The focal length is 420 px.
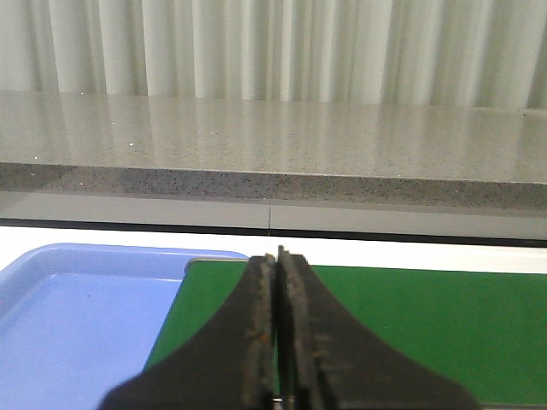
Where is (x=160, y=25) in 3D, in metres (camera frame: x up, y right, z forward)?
(0.401, -0.284, 1.052)

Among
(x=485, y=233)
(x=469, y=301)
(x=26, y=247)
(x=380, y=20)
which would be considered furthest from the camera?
(x=380, y=20)

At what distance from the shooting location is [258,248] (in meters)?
0.560

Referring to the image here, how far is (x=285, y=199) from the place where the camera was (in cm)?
57.7

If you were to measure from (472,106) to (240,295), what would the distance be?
3.699ft

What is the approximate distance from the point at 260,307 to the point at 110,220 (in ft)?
1.874

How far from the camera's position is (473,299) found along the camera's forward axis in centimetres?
34.6

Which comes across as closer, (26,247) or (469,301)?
(469,301)

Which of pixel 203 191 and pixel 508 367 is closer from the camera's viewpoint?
pixel 508 367

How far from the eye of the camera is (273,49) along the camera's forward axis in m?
1.061

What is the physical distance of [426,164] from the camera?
2.006 ft

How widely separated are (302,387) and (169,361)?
0.022 m

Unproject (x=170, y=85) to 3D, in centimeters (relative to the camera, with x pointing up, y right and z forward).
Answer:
(26.6, -27.6, 111.7)

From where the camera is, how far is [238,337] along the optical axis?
0.073 metres

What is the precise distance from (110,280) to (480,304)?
0.376 metres

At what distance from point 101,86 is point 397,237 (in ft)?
2.957

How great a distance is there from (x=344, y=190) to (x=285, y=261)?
466mm

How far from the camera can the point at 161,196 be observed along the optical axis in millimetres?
585

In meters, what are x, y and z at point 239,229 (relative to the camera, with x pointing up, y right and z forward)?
(-0.063, -0.050, 0.605)

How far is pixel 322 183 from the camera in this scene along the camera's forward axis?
563mm

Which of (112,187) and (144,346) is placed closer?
(144,346)

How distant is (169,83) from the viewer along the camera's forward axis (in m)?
1.115

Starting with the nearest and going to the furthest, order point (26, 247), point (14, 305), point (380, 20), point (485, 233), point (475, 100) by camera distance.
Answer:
1. point (14, 305)
2. point (26, 247)
3. point (485, 233)
4. point (380, 20)
5. point (475, 100)
